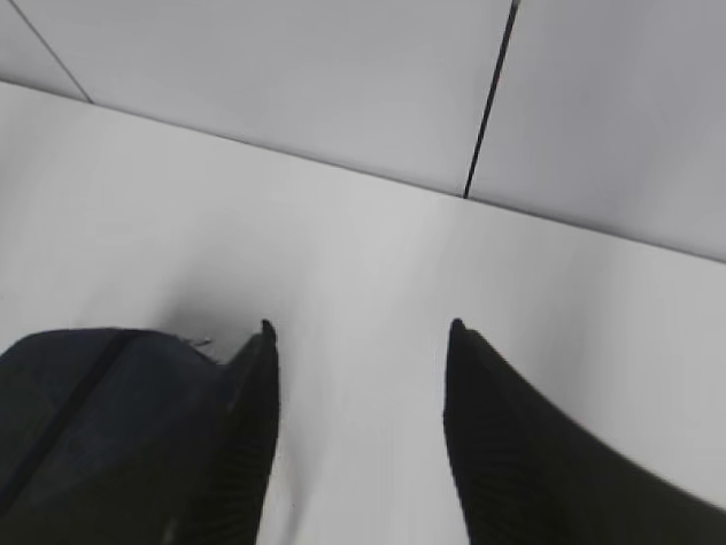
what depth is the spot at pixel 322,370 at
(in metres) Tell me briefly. It's about 0.490 metres away.
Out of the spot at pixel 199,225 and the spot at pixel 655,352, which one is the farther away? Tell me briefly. My answer is the spot at pixel 199,225.
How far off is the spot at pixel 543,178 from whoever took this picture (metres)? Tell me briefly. It's about 0.474 metres away.
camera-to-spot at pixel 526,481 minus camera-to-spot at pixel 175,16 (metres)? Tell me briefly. I'd say -0.352 metres.
